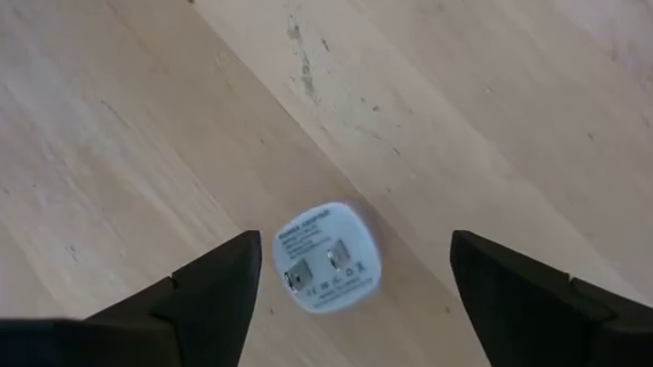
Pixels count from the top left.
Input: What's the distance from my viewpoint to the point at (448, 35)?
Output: Approximately 134 mm.
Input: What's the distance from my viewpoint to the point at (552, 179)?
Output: Approximately 128 mm.
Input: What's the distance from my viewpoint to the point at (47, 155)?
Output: Approximately 169 mm.
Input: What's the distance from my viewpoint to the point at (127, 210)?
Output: Approximately 161 mm.
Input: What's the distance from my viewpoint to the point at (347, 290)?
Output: Approximately 108 mm.
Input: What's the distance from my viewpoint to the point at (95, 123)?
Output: Approximately 164 mm.
